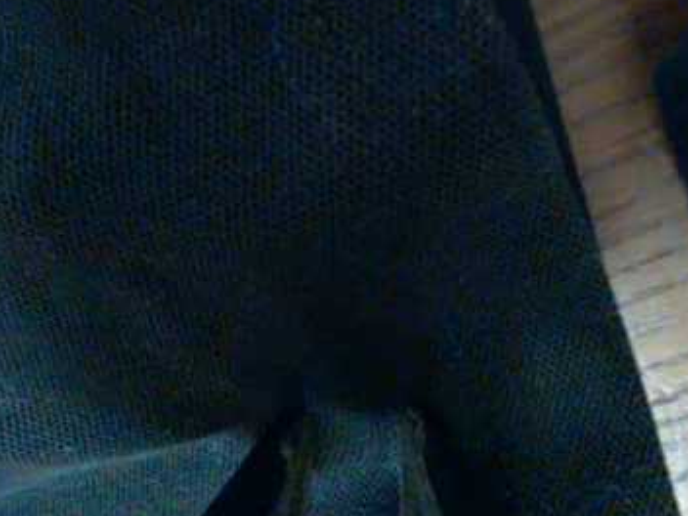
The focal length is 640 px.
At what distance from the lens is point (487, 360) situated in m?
0.089

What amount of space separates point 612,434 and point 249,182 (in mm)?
62

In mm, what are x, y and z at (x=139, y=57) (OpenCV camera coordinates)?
(-25, -25, 77)

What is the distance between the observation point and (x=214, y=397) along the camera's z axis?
0.095 meters

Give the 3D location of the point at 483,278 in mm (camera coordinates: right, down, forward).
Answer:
(19, 3, 85)

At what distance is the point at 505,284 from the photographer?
85 mm

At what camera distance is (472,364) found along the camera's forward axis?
89 millimetres

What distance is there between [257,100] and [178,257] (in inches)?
0.96

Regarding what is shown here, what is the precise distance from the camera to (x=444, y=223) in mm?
82

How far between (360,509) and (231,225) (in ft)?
0.165

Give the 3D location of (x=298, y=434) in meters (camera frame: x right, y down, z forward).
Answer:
(-0.006, 0.023, 0.084)

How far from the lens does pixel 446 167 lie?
0.079 m

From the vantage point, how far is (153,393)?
0.095m

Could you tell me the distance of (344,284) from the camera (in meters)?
0.087

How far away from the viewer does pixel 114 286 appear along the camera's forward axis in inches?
3.51

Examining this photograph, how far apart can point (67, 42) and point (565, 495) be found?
0.093 meters

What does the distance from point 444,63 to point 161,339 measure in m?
0.054

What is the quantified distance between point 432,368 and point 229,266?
3.2 cm

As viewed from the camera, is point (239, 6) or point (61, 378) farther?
point (61, 378)
